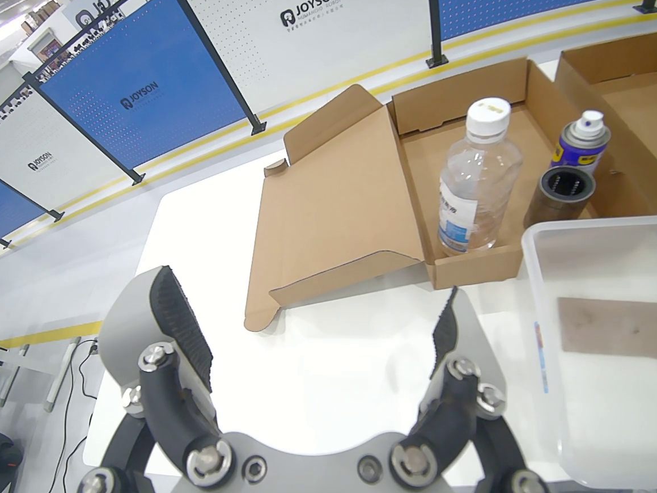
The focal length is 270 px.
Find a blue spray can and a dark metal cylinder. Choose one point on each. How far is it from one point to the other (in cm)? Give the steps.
Blue spray can: pixel (581, 146), depth ≈ 25.2 cm
Dark metal cylinder: pixel (559, 195), depth ≈ 26.0 cm
Gap in the image plane ≈ 5.3 cm
Depth gap = 26.0 − 25.2 = 0.8 cm
Total distance = √(gap in the image plane² + depth gap²) = √(5.3² + 0.8²) = 5.4 cm
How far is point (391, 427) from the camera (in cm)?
28.7
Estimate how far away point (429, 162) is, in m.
0.428
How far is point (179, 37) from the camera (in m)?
1.793
